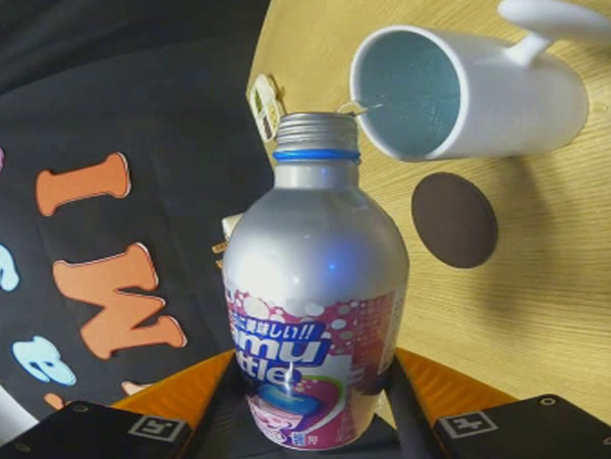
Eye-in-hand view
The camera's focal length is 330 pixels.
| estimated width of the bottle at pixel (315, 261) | 6 centimetres |
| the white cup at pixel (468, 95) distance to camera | 8 centimetres |
